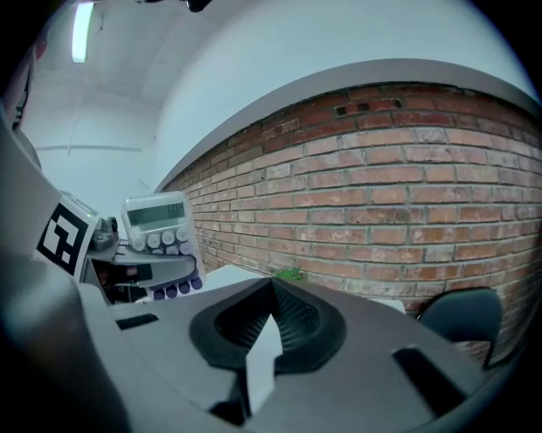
depth from camera for the calculator seen at (x=157, y=240)
(Unit: mm)
127
Kindly provide the distance between the calculator seen at (x=157, y=240) and the spot at pixel (x=171, y=135). (Unit: mm)
1279
How much more depth does the spot at pixel (x=277, y=134) have than the spot at pixel (x=345, y=136) (mm)?
130
What's the distance from my viewpoint to the spot at pixel (x=163, y=229) (mm)?
134
